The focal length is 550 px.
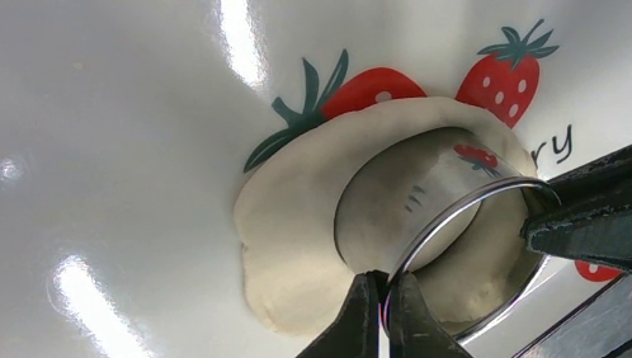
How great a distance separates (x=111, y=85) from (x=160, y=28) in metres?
0.015

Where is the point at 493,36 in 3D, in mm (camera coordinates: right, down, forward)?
(48, -39, 147)

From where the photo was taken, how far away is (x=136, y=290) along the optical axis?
0.144m

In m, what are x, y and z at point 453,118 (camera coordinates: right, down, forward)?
(0.039, -0.017, 0.153)

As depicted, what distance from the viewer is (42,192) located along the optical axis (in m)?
0.120

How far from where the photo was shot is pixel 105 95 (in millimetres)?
114

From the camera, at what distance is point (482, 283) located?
0.555 feet

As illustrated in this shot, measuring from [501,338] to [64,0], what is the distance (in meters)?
0.234

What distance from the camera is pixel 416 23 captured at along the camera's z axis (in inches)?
5.27

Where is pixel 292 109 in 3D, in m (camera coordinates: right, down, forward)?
(-0.005, -0.016, 0.133)

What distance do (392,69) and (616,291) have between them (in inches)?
9.61

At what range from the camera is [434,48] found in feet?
0.461

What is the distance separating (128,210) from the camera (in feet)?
0.427

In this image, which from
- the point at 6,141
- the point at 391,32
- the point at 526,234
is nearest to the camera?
the point at 6,141

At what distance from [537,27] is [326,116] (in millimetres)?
67

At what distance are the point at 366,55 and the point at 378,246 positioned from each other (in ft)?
0.161

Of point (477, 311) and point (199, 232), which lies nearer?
point (199, 232)

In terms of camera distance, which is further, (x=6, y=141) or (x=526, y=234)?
(x=526, y=234)

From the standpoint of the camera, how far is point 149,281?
0.473ft

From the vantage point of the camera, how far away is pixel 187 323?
15.8 cm

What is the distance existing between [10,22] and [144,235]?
0.176ft

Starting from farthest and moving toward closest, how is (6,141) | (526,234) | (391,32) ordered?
(526,234)
(391,32)
(6,141)
